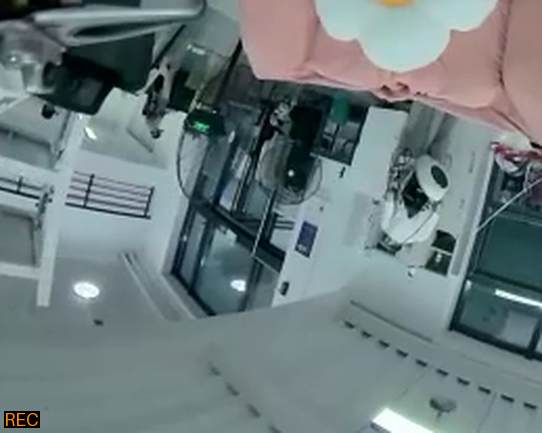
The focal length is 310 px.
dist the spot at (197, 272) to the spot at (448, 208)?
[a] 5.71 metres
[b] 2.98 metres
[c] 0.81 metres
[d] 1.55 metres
[a] 5.71 metres
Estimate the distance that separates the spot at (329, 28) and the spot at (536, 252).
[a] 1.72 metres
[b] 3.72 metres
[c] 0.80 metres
[b] 3.72 metres
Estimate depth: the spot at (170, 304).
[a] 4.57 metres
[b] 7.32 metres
[b] 7.32 metres
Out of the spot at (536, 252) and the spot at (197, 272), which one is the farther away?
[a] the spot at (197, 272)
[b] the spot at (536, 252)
[a] the spot at (197, 272)
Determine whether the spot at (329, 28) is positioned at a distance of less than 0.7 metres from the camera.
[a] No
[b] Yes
[b] Yes
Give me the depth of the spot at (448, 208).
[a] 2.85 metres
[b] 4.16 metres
[a] 2.85 metres
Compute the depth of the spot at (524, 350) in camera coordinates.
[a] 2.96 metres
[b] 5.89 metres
[a] 2.96 metres
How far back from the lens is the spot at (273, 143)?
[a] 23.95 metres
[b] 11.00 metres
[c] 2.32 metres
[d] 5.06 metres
[d] 5.06 metres
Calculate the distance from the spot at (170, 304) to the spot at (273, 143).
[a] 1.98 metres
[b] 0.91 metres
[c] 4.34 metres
[c] 4.34 metres
